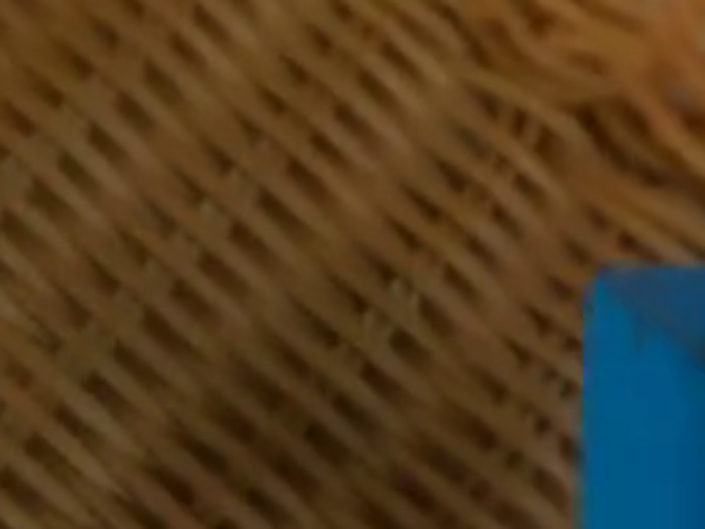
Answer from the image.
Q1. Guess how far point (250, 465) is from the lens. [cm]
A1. 21.0 centimeters

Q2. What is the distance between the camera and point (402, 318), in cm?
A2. 21.6 centimeters

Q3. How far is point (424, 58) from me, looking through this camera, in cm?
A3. 22.8 centimeters

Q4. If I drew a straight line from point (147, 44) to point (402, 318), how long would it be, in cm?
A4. 5.1 centimeters

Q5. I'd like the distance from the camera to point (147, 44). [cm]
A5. 22.7 centimeters

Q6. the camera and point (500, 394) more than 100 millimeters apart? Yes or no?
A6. yes

